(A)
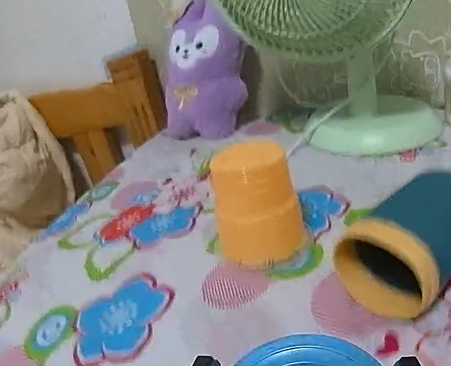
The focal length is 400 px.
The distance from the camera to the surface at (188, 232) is 36.5 centimeters.
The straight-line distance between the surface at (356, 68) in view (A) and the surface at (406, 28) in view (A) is 13.4 centimeters.
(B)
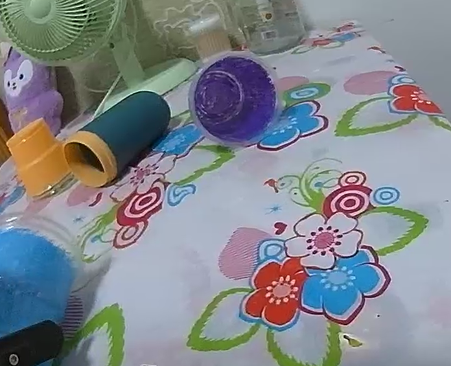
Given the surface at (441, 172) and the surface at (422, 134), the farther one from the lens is the surface at (422, 134).
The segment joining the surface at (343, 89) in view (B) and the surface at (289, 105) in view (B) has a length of 5.3 centimeters.
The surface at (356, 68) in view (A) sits 44.5 centimeters from the camera.
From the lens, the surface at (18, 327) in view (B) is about 18.3 centimeters away.
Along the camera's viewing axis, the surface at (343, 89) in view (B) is 36.0 centimeters out.
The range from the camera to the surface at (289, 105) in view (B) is 37.0 centimeters.
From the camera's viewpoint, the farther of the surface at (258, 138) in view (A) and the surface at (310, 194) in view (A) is the surface at (258, 138) in view (A).
